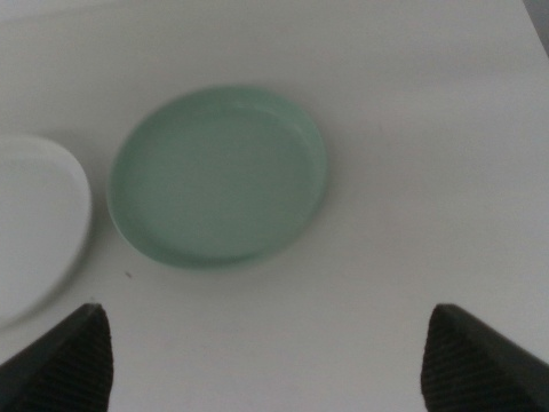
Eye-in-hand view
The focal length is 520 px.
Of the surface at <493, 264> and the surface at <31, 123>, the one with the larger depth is the surface at <31, 123>.
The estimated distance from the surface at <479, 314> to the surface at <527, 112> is 18 centimetres.
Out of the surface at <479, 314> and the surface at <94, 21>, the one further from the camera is the surface at <94, 21>.
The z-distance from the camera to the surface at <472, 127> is 44 centimetres.
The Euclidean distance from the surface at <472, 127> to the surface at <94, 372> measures 40 centimetres.
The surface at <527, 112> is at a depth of 44 centimetres.
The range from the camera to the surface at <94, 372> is 10 centimetres.
